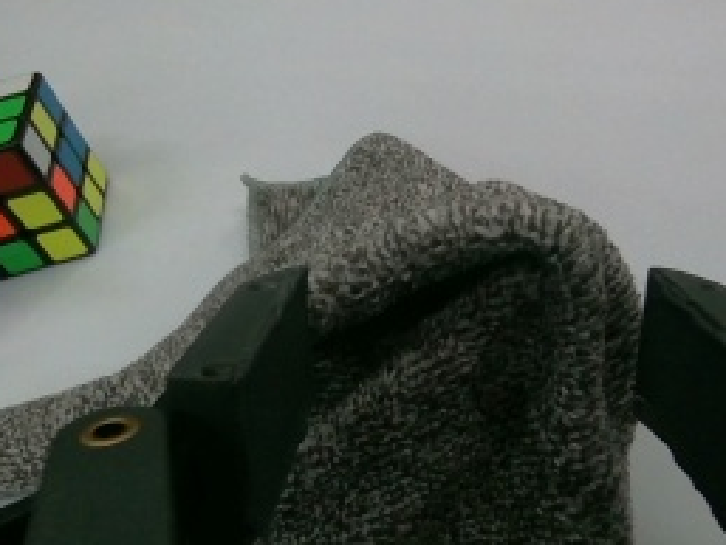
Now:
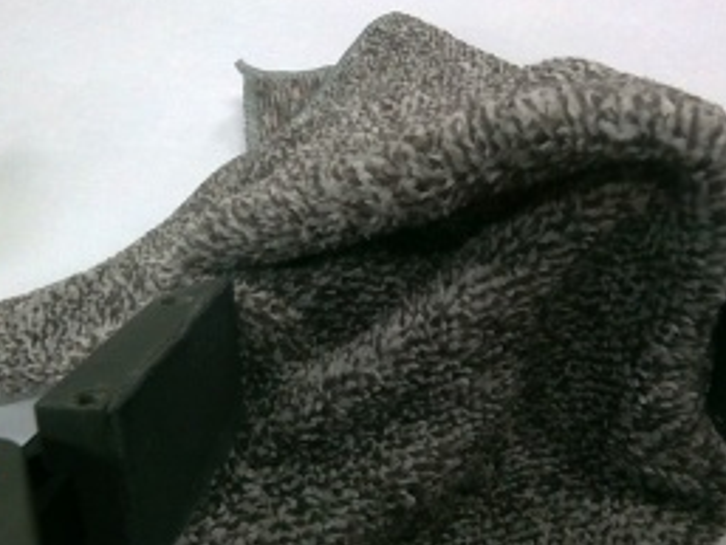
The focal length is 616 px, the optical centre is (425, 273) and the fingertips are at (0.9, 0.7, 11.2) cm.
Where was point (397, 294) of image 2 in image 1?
[358, 381]
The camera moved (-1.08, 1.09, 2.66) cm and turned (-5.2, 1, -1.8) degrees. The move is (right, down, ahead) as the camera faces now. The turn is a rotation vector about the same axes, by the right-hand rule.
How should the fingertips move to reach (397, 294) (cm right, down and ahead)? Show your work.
Same point in image 1: (358, 381)
Lens distortion: small
With the camera's turn undone = (358, 381) rotated by (5.2, -1, 1.8) degrees = (345, 322)
Parallax in x = 345 - 397 = -52 px
Pixels from centre = 345 - 425 = -80 px
Depth = (focal length * move right - pixels from centre * move ahead) / parallax = (616 * (-1.08) - (-80) * 2.66) / (-52) = (-665.28 - (-212.8)) / (-52) = -452.48 / (-52) = 8.7 cm
Right of the camera = (x - centre x) * depth / focal length = (397 - 425) * 8.7 / 616 = -0.4 cm
Down from the camera = (y - centre y) * depth / focal length = (294 - 273) * 8.7 / 616 = 0.3 cm
Offset = (right, down, depth) - fingertips = (-0.4, 0.3, 8.7) - (0.9, 0.7, 11.2) = (-1.3, -0.4, -2.5) cm
Would closing now pinch that exact spot? maybe
